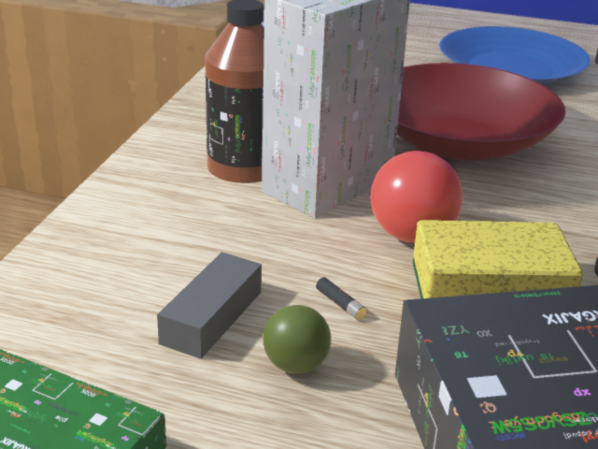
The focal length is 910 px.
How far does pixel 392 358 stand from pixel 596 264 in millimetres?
193

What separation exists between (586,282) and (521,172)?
6.80 inches

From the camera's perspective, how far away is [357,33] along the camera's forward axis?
2.248ft

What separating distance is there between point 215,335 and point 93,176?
25.6cm

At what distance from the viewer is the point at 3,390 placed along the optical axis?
51.4 centimetres

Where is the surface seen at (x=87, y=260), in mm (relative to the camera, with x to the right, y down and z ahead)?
(-157, 27, 674)

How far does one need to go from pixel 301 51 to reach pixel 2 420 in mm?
341

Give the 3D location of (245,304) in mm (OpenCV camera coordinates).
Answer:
(-37, 55, 626)

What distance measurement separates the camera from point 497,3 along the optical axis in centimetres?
120.6

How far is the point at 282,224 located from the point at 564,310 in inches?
10.19

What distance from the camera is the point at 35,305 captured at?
625mm

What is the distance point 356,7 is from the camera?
0.67m

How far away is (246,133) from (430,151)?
0.563 feet

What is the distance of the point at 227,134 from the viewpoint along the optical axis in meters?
0.76

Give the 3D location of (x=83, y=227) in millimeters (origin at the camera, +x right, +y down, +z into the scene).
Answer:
(-169, 3, 714)

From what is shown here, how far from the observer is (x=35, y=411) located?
0.50 m

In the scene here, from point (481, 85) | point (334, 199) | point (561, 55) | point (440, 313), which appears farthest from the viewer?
point (561, 55)

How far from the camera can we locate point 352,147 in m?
0.74

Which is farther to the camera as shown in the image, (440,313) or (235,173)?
(235,173)

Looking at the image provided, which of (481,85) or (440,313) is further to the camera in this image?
(481,85)

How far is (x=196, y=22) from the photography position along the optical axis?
6.207 ft

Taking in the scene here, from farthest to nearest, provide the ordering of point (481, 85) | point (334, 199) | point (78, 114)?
point (78, 114)
point (481, 85)
point (334, 199)

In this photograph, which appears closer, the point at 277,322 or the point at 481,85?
the point at 277,322
